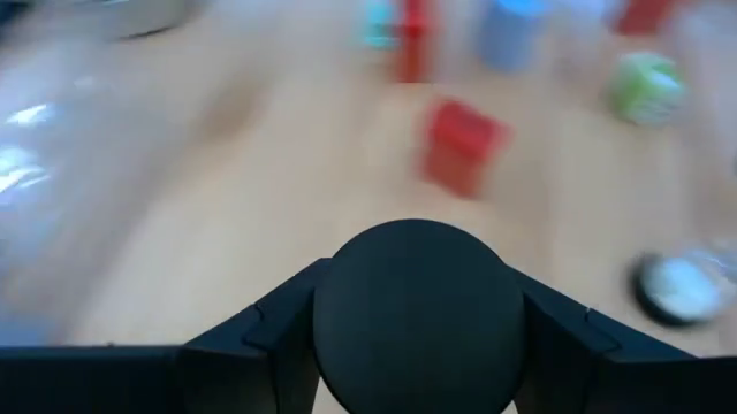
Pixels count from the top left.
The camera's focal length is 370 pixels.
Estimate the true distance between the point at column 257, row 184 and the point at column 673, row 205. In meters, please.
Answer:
0.30 m.
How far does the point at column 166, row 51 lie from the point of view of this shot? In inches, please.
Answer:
14 in.
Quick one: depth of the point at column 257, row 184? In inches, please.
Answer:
11 in.
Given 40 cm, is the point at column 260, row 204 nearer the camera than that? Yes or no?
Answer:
Yes.
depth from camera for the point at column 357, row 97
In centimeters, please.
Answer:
31 cm.
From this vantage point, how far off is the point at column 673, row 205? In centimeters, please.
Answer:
26 cm.
